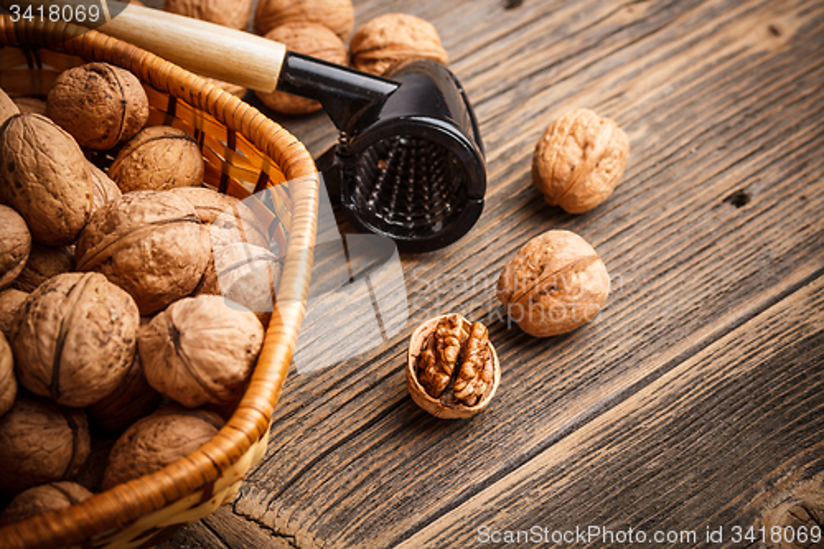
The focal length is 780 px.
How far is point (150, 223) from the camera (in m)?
0.233
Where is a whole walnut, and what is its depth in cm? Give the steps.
Position in the image: (147, 248)
Endpoints: (83, 231), (206, 262)
Size in pixels = √((206 - 83)² + (262 - 231)²) = 127 px
True size ≈ 3.8 cm
Depth = focal length · true size / size in pixels = 780 · 3.8 / 127 = 23.3 cm
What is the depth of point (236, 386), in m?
0.222
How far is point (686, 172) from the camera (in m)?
0.334
